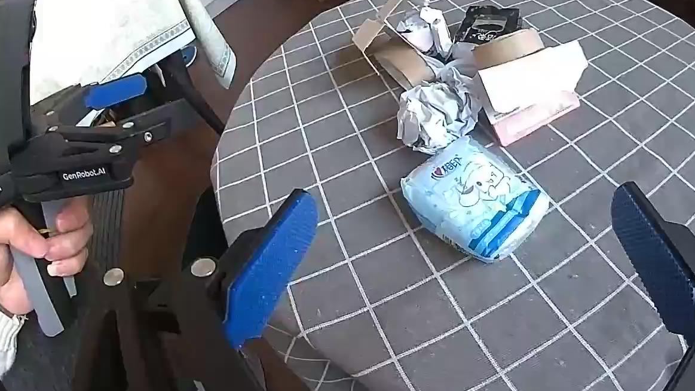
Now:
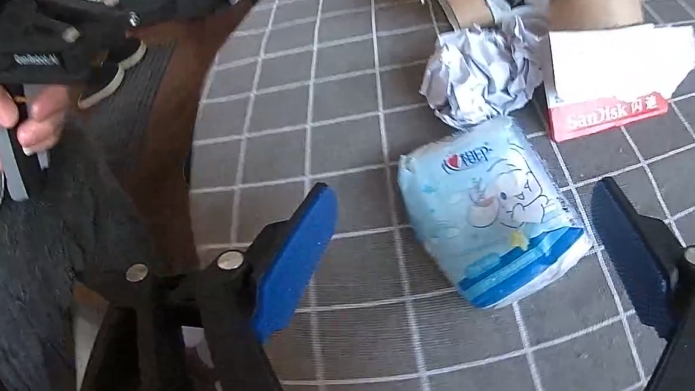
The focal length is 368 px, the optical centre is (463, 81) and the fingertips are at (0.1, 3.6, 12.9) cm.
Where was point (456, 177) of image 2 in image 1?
[443, 181]
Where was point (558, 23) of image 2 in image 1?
[482, 64]
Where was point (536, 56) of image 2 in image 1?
[473, 90]
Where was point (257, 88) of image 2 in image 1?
[264, 168]
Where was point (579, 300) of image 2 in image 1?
[556, 240]
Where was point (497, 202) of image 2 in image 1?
[476, 188]
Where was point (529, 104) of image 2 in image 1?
[477, 125]
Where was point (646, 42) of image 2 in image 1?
[548, 60]
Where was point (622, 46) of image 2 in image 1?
[532, 67]
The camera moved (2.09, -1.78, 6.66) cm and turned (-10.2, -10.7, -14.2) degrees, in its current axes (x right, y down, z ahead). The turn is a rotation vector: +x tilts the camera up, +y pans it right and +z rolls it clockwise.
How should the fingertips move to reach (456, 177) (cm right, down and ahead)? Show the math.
Match in image 1: (443, 181)
Lens distortion: small
Without the rotation = (443, 181) rotated by (10.2, 10.7, 14.2) degrees = (496, 115)
Shift in y = 115 - 177 = -62 px
Pixels from centre = 115 - 81 = 34 px
Depth = (focal length * move down - pixels from centre * move ahead) / shift = (368 * (-1.78) - 34 * 6.66) / (-62) = (-655.04 - 226.44) / (-62) = -881.48 / (-62) = 14.2 cm
Right of the camera = (x - centre x) * depth / focal length = (456 - 463) * 14.2 / 368 = -0.3 cm
Down from the camera = (y - centre y) * depth / focal length = (177 - 81) * 14.2 / 368 = 3.7 cm
From the fingertips = (right, down, depth) - fingertips = (-0.3, 3.7, 14.2) - (0.1, 3.6, 12.9) = (-0.4, 0.1, 1.3) cm
Between the fingers? maybe
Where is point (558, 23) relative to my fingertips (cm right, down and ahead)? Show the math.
Match in image 1: (482, 64)
Lens distortion: too large to triangulate
Estimated depth ≈ 18.8 cm
Right of the camera ≈ 5.0 cm
Down from the camera ≈ -3.1 cm
From the fingertips = (right, down, depth) - fingertips = (5.0, -3.1, 18.8) - (0.1, 3.6, 12.9) = (4.9, -6.7, 5.9) cm
Between the fingers? no
